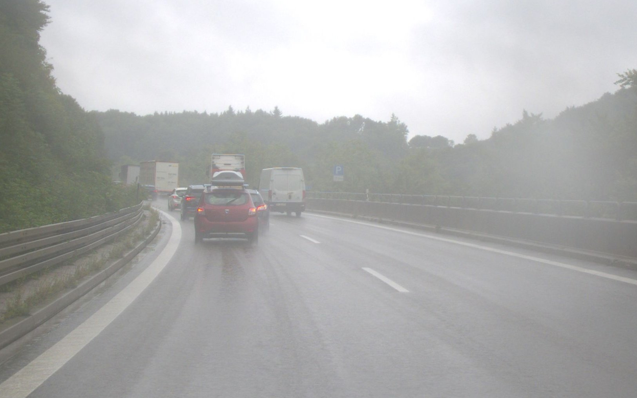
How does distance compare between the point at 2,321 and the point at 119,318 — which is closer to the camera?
the point at 2,321

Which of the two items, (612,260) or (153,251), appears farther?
(153,251)

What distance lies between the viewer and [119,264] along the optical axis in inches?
961

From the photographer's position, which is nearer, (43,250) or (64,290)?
(64,290)

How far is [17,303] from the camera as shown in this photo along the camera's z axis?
1462 centimetres

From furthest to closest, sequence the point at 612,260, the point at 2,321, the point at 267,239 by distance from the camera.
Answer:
the point at 267,239 → the point at 612,260 → the point at 2,321

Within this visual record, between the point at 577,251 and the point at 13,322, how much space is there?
60.9 ft

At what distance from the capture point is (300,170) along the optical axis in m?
69.3

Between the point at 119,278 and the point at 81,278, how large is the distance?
3.41m

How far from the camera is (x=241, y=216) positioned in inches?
1380

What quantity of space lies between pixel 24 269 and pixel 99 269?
144 inches

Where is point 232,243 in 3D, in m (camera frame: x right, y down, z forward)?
(-2.23, 1.15, 34.92)

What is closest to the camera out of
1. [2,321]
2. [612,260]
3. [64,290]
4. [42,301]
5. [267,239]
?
[2,321]

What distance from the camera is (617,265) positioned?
1044 inches

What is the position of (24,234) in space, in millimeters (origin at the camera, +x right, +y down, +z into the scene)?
(-3621, 433, 16513)

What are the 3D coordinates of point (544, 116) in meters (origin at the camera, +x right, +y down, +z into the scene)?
(12.50, -4.54, 74.64)

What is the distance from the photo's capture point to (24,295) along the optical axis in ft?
54.3

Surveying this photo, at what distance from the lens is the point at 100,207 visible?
29942 millimetres

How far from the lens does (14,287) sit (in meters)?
17.3

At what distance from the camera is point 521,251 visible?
32146 millimetres

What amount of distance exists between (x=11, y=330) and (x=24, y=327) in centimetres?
124

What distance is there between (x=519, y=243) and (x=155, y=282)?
16.5m

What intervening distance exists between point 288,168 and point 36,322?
5472 cm
